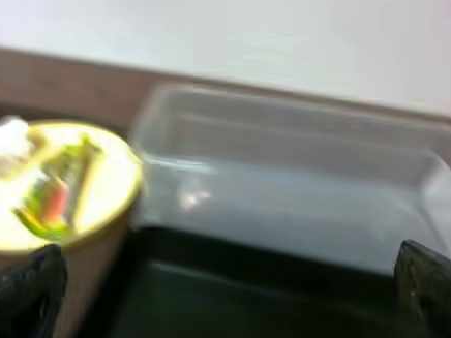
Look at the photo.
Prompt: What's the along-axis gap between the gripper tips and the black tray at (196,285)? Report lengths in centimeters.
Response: approximately 13.6 centimeters

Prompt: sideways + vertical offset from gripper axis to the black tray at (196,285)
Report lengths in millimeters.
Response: left: 24 millimeters; down: 148 millimeters

